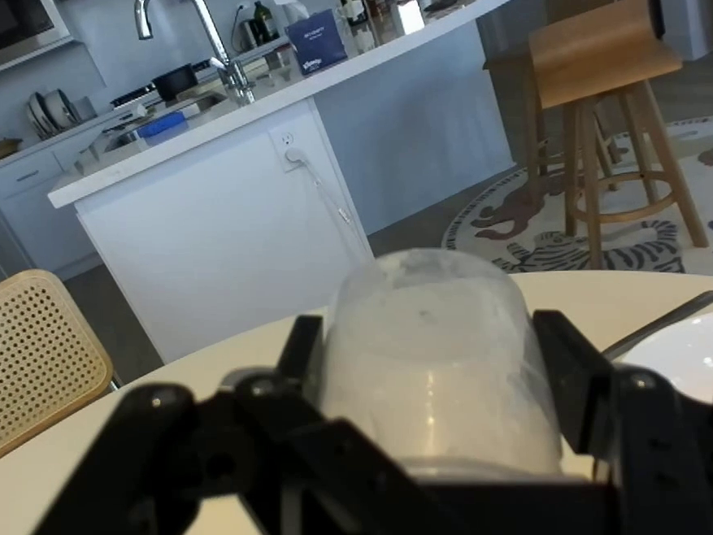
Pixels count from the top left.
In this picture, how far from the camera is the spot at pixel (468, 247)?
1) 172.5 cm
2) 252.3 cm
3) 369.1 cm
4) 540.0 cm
2) 252.3 cm
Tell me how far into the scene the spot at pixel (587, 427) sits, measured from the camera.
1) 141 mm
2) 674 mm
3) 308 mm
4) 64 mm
1) 141 mm
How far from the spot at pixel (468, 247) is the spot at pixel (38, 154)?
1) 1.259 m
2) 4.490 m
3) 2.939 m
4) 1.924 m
3) 2.939 m
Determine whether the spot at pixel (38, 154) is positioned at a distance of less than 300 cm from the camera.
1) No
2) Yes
1) No
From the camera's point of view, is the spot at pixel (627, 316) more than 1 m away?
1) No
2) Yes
1) No
